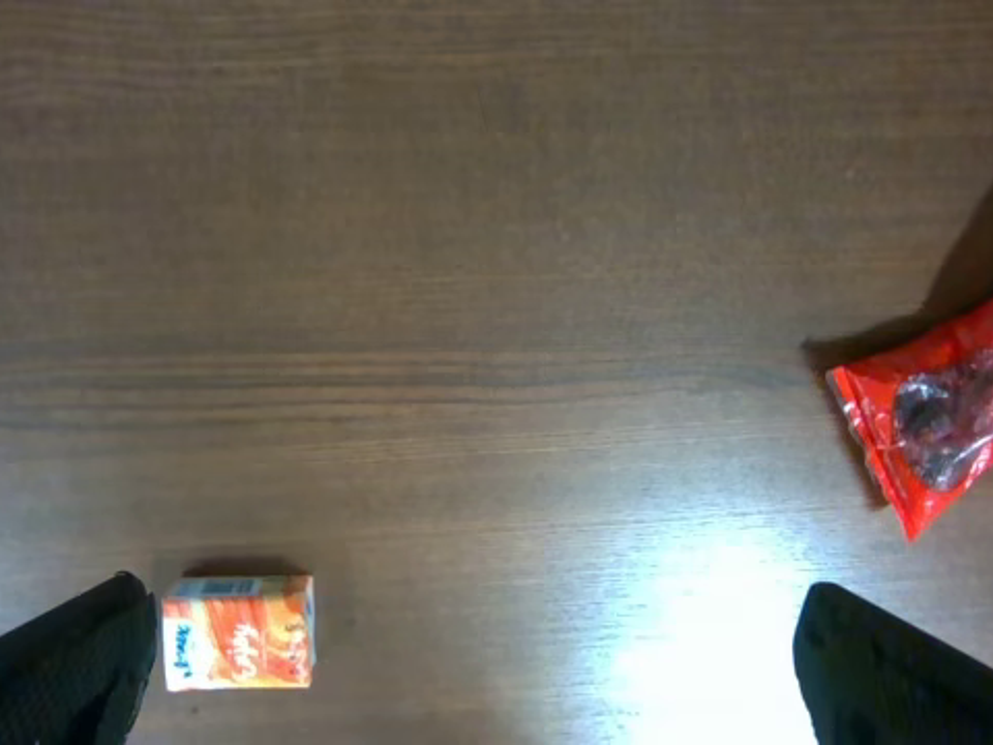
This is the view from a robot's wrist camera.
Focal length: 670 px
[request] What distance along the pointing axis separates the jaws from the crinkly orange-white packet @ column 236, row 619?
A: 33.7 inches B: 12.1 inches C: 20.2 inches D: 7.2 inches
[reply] D
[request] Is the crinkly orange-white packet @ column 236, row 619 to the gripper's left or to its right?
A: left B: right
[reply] A
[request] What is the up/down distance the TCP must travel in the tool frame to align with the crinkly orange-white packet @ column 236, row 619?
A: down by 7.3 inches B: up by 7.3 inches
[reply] A
